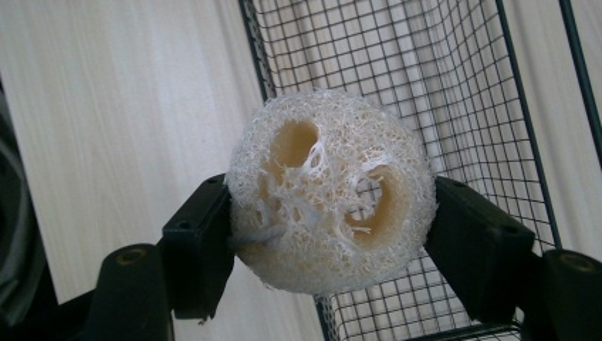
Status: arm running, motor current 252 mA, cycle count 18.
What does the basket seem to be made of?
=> It seems to be made of dark metal wire mesh.
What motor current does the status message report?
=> 252 mA
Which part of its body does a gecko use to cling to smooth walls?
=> A gecko clings to smooth walls with the tiny hairs on its toe pads.
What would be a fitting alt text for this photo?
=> A robot gripper holds a pale, fibrous piece of loofah above a dark wire basket.
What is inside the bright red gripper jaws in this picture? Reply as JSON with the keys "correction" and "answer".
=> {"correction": "The gripper jaws are black, not bright red.", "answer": "a pale, fibrous loofah"}
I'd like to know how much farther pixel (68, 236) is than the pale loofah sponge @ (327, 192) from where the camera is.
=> Roughly 20.8 centimetres.
